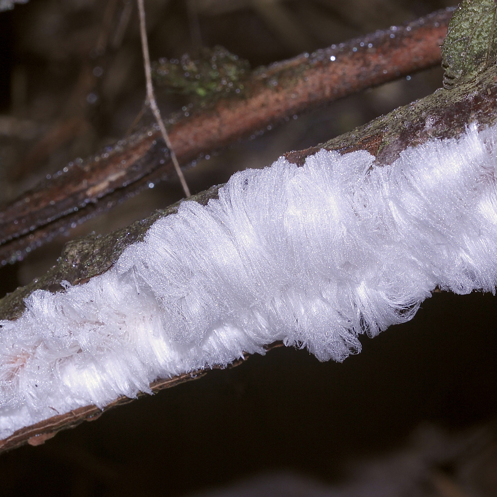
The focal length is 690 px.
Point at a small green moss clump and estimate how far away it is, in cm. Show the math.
Pixel: (202, 73)
Edge pixels: (153, 76), (250, 71)
Apparent span = √((250 − 153)² + (76 − 71)²) = 97 px
Actual span ≈ 1.7 cm
Depth = focal length × actual span ÷ apparent span = 690 × 1.7 ÷ 97 = 12.1 cm
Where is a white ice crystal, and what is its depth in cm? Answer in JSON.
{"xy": [295, 266], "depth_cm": 8.1}
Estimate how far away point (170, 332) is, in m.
0.087
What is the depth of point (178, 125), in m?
0.117
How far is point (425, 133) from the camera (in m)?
0.081
